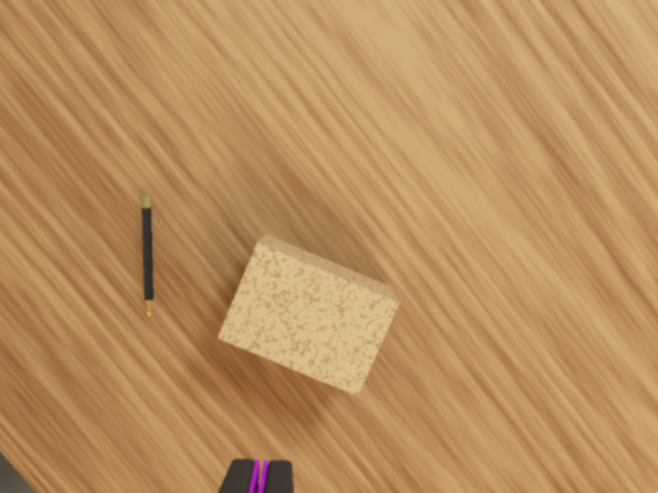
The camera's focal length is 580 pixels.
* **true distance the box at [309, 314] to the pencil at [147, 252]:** 5 inches
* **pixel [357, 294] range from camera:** 15 inches
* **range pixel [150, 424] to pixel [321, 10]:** 13 inches
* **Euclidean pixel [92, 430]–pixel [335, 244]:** 9 inches
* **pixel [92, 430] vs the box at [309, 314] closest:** The box at [309, 314]
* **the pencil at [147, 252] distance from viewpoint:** 17 inches
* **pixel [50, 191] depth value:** 17 inches
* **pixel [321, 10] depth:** 16 inches
